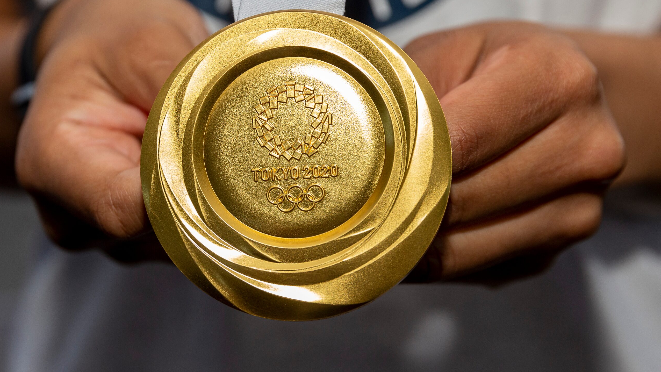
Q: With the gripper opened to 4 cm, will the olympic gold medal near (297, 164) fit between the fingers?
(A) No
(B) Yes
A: A
